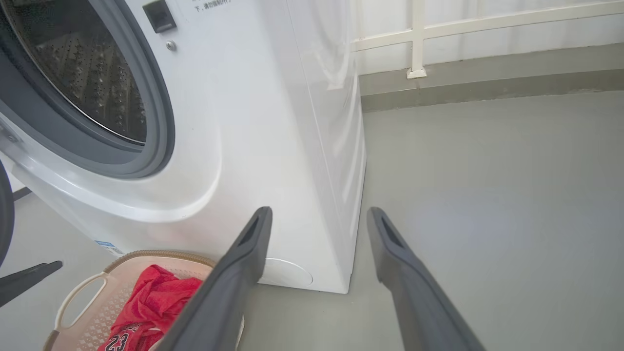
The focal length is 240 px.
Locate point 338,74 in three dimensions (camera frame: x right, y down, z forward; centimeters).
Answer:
(4.1, -15.1, 36.0)

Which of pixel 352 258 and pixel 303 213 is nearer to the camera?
pixel 303 213

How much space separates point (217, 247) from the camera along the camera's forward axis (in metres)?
0.406

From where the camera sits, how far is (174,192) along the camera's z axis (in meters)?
0.353

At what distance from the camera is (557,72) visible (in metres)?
0.699

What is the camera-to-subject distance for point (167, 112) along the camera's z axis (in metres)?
0.259

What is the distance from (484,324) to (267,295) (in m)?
0.370

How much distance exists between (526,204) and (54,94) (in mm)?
900

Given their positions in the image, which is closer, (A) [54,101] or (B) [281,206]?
(B) [281,206]

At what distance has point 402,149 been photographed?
0.715m

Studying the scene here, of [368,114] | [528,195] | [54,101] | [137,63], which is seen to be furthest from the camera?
[368,114]

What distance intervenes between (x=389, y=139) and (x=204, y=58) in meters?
0.674

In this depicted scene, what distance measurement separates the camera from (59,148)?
35.2cm

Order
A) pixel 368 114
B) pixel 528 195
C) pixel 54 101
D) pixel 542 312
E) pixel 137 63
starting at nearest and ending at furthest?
pixel 137 63, pixel 542 312, pixel 54 101, pixel 528 195, pixel 368 114

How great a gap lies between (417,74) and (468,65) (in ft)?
0.640

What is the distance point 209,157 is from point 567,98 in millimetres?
1019

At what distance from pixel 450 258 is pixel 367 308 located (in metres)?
0.180

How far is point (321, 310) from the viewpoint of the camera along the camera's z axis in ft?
1.403

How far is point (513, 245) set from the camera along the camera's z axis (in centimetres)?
42.3

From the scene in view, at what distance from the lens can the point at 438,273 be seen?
0.423 meters

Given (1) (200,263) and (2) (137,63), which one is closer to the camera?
(2) (137,63)

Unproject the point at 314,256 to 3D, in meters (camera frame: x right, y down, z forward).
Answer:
(0.004, 0.118, 0.346)

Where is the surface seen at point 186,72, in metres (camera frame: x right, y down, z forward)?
(-0.115, -0.094, 0.217)
